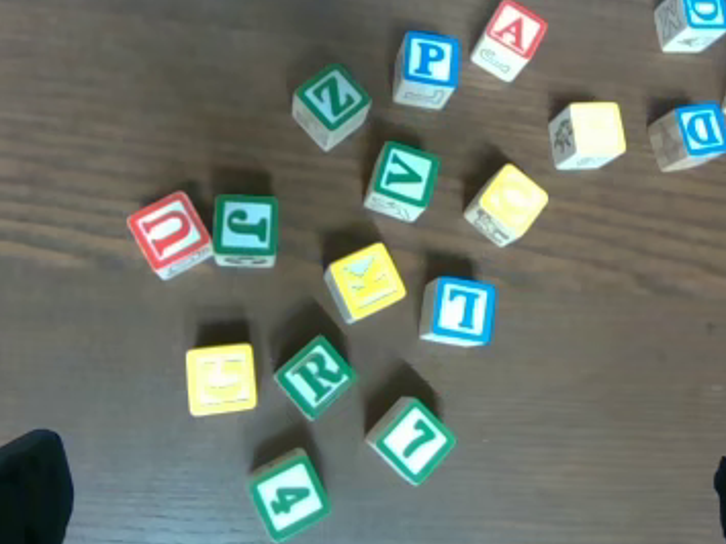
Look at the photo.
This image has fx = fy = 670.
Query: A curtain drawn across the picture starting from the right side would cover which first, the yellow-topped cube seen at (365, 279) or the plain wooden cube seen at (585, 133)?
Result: The plain wooden cube
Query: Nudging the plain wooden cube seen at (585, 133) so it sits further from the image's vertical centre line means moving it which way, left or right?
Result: Right
